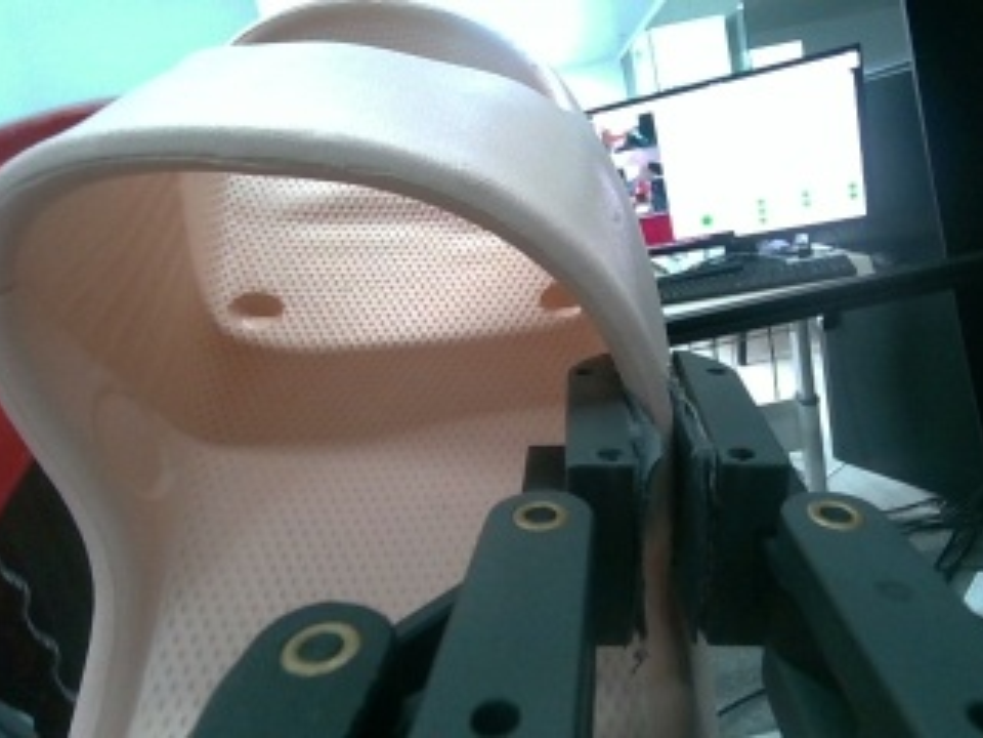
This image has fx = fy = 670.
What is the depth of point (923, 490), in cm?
175.8
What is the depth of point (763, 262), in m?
1.486
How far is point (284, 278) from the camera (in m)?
0.173
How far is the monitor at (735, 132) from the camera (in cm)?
144.7
